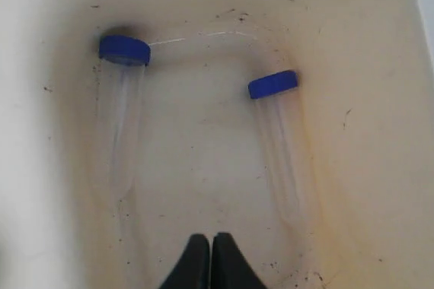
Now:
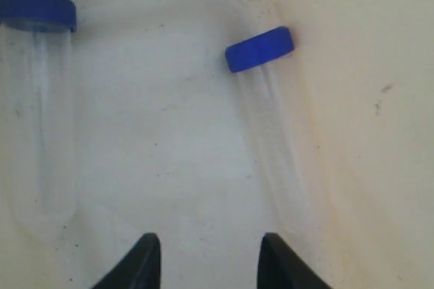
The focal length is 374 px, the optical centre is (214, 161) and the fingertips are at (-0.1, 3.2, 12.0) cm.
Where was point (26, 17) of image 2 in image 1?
[118, 55]
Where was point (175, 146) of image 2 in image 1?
[206, 150]
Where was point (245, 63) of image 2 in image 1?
[261, 93]
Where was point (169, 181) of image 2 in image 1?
[198, 176]
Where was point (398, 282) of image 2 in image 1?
[359, 254]
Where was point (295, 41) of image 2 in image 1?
[299, 80]
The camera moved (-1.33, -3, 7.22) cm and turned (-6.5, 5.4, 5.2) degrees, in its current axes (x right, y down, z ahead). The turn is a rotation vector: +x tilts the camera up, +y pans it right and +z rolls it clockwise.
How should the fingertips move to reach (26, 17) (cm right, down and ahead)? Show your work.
Same point in image 1: (118, 55)
Lens distortion: small
Without the rotation = (118, 55) rotated by (6.5, -5.4, -5.2) degrees = (63, 15)
Shift in x = 63 - 26 = 37 px
Pixels from centre = 63 - 214 = -151 px
Depth = (focal length * move right - pixels from centre * move ahead) / shift = (374 * (-1.33) - (-151) * 7.22) / 37 = (-497.42 - (-1090.22)) / 37 = 592.8 / 37 = 16.0 cm
Right of the camera ≈ -7.9 cm
Down from the camera ≈ -6.1 cm
From the fingertips = (right, down, depth) - fingertips = (-7.9, -6.1, 16.0) - (-0.1, 3.2, 12.0) = (-7.8, -9.3, 4.0) cm
Between the fingers? no
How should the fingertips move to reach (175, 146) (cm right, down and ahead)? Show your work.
Same point in image 1: (206, 150)
Lens distortion: small
Without the rotation = (206, 150) rotated by (6.5, -5.4, -5.2) degrees = (167, 109)
Shift in y = 109 - 146 = -37 px
Pixels from centre = 109 - 161 = -52 px
Depth = (focal length * move down - pixels from centre * move ahead) / shift = (374 * (-3) - (-52) * 7.22) / (-37) = (-1122 - (-375.44)) / (-37) = -746.56 / (-37) = 20.2 cm
Right of the camera = (x - centre x) * depth / focal length = (175 - 214) * 20.2 / 374 = -2.1 cm
Down from the camera = (y - centre y) * depth / focal length = (146 - 161) * 20.2 / 374 = -0.8 cm
From the fingertips = (right, down, depth) - fingertips = (-2.1, -0.8, 20.2) - (-0.1, 3.2, 12.0) = (-2.0, -4.0, 8.2) cm
Between the fingers? no
